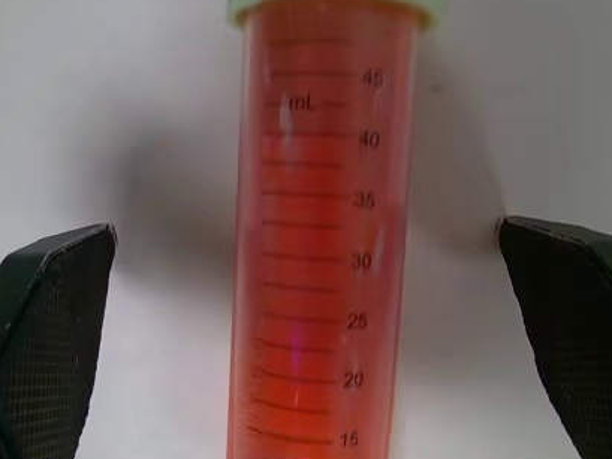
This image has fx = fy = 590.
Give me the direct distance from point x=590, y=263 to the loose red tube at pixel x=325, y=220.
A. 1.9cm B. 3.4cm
B
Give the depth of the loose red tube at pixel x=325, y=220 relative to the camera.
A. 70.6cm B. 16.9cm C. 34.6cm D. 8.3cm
D
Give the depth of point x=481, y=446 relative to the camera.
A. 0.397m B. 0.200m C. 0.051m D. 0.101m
D
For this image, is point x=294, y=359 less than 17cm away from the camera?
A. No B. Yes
B
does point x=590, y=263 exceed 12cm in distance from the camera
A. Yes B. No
B
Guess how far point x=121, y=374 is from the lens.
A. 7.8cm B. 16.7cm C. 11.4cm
C
